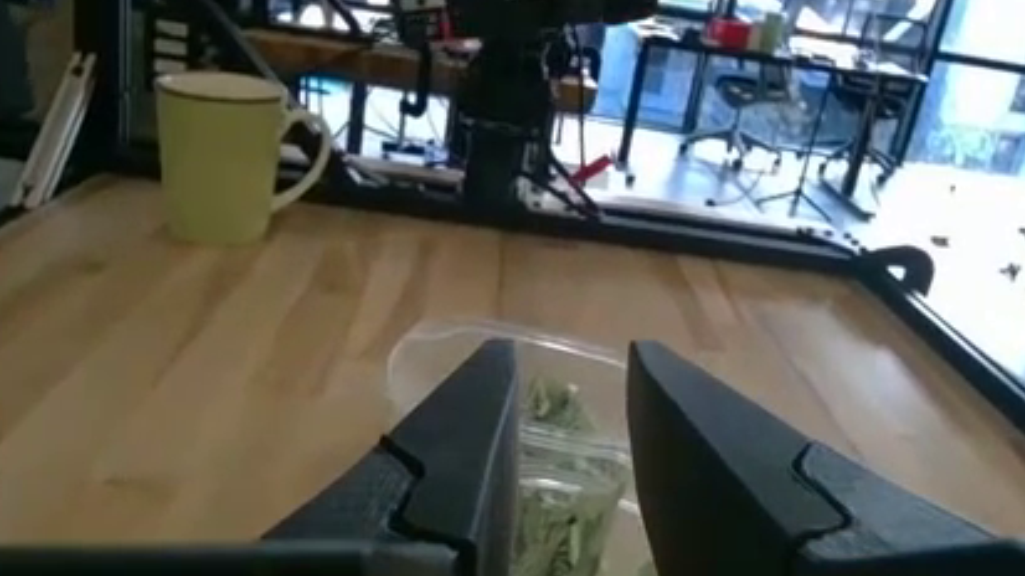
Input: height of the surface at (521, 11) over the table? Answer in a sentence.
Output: Its height is 20.3 centimetres.
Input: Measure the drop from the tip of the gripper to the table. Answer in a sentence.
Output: The tips are 19.3 centimetres up.
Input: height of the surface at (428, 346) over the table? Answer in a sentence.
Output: It's 3.9 centimetres up.
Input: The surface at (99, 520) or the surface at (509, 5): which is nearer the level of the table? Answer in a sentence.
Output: The surface at (99, 520) is lower.
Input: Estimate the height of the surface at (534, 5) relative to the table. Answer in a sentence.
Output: Its height is 20.8 centimetres.
